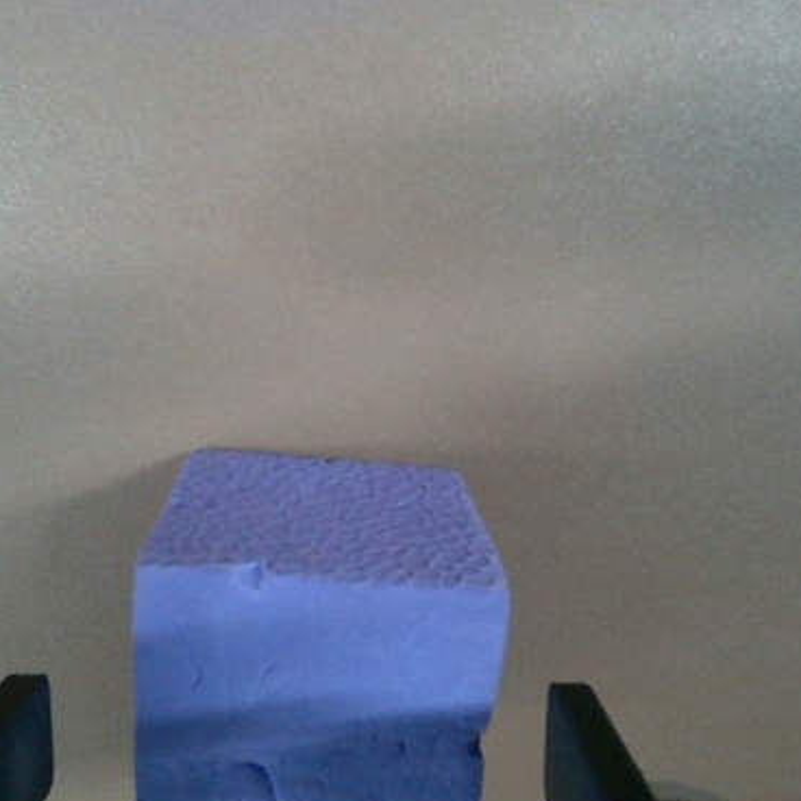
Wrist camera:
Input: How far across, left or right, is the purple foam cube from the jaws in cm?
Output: Right: 0.5 cm
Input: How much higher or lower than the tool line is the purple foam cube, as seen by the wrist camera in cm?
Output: Up: 2.3 cm
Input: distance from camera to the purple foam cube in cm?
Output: 13.4 cm
